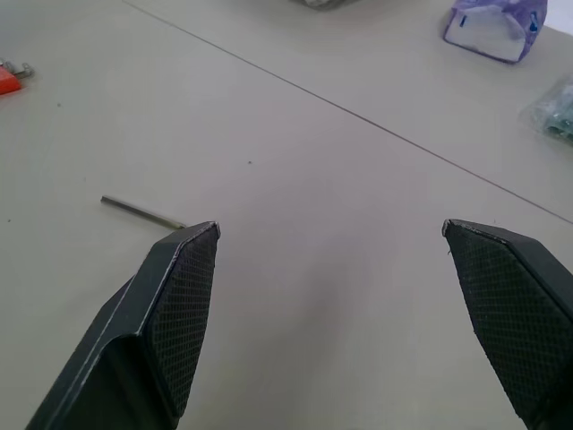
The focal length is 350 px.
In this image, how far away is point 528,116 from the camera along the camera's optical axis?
38.7 cm

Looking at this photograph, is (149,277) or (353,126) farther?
(353,126)

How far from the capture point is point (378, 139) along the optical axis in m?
0.33

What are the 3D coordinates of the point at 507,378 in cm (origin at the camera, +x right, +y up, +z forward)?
(4.6, -3.4, 7.3)

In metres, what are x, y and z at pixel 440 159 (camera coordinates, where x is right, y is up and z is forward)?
(0.141, 0.051, 0.323)

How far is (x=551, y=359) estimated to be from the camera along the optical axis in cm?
6.1

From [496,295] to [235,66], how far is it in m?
0.35

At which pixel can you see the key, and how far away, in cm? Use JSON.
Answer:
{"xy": [142, 210], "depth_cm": 23.3}

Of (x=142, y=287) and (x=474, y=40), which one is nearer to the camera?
(x=142, y=287)

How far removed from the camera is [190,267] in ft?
0.25

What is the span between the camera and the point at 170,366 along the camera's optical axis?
64 mm

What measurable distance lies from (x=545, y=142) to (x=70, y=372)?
44.3 cm

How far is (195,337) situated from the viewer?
7.7 centimetres

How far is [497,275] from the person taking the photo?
77 millimetres

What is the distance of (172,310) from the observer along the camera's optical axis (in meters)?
0.07

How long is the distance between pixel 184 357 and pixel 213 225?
0.125 ft

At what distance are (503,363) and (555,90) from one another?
39.7cm
